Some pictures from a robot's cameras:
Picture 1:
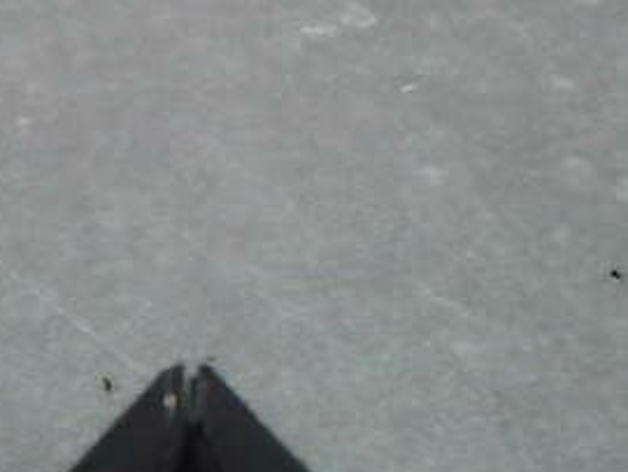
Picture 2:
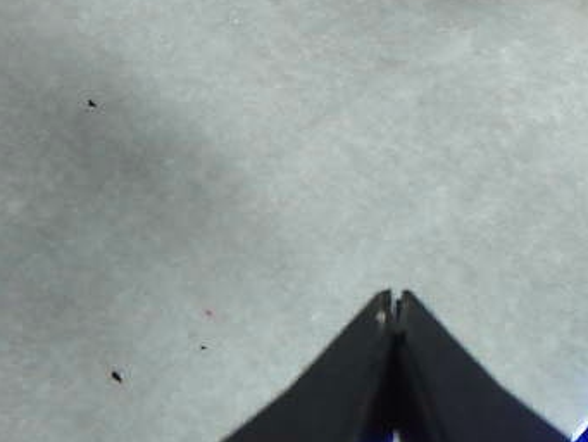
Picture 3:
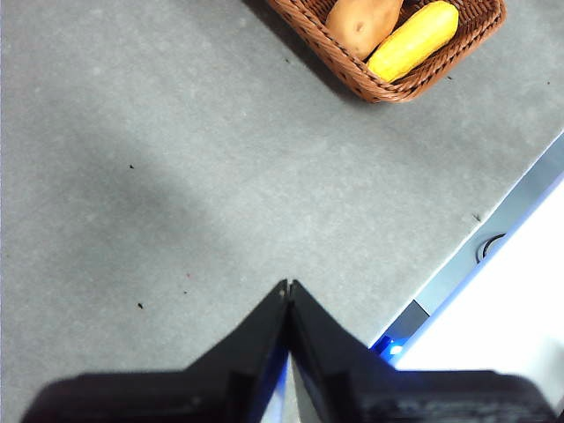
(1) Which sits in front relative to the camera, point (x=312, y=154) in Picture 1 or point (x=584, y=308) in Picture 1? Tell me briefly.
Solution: That's point (x=584, y=308) in Picture 1.
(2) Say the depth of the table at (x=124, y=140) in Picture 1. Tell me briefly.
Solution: I'd say 36.8 cm.
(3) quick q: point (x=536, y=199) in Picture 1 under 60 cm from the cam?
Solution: yes
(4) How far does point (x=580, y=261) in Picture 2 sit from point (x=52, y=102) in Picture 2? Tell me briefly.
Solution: I get 25.3 cm.
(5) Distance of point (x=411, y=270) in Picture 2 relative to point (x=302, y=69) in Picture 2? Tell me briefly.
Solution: roughly 11.0 cm
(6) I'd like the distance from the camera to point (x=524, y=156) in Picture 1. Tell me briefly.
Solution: About 36.3 cm.
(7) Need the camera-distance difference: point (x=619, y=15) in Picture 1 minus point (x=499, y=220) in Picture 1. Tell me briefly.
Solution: Point (x=619, y=15) in Picture 1 is 10.8 cm farther back.
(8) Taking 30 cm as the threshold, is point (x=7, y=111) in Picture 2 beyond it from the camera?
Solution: yes
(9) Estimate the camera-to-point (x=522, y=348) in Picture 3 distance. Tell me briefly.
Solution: Its depth is about 35.7 cm.
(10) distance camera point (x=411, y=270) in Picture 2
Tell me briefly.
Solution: It's roughly 35.2 cm from the lens.
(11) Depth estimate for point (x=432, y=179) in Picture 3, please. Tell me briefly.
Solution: The camera is 40.1 cm from point (x=432, y=179) in Picture 3.
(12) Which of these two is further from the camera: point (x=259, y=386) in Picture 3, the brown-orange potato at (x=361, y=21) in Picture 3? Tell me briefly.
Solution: I think the brown-orange potato at (x=361, y=21) in Picture 3.
